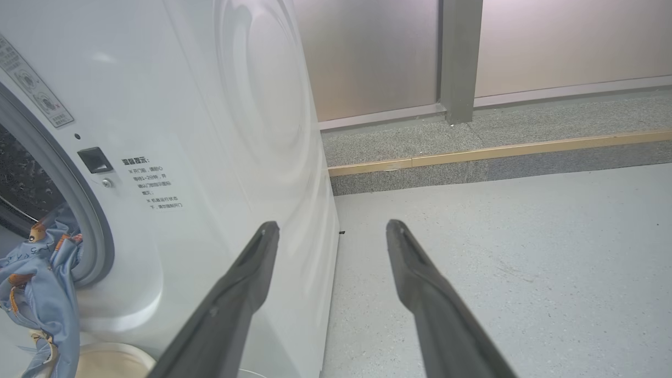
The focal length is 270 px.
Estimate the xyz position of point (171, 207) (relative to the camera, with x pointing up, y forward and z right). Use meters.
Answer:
(-0.015, 0.222, -0.138)

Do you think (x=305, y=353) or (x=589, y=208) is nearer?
(x=305, y=353)

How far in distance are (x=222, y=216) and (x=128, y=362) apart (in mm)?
331

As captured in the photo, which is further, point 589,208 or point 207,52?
point 589,208

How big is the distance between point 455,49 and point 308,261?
890mm

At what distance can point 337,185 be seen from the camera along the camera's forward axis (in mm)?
951

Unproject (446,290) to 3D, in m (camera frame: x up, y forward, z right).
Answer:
(-0.029, 0.077, 0.031)

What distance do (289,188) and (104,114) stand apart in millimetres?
248

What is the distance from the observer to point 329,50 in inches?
40.23

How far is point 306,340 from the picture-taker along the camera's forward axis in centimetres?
42.5

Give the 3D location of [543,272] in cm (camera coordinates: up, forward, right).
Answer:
(-18.7, 59.5, 46.5)

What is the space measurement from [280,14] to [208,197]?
0.353 m

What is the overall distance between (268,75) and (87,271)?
33.9cm

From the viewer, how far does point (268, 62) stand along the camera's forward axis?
1.182 ft

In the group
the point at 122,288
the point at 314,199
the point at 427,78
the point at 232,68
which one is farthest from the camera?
the point at 427,78

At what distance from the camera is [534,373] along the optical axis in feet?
1.446

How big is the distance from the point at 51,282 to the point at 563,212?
105.9cm

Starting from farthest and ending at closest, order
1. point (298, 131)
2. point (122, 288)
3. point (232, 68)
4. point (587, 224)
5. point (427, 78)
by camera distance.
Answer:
point (427, 78) → point (587, 224) → point (298, 131) → point (122, 288) → point (232, 68)

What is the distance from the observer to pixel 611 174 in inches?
32.14

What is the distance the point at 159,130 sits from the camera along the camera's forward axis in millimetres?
186

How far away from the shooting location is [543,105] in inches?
41.57

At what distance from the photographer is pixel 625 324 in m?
0.470

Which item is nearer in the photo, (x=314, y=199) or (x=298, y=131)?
(x=298, y=131)
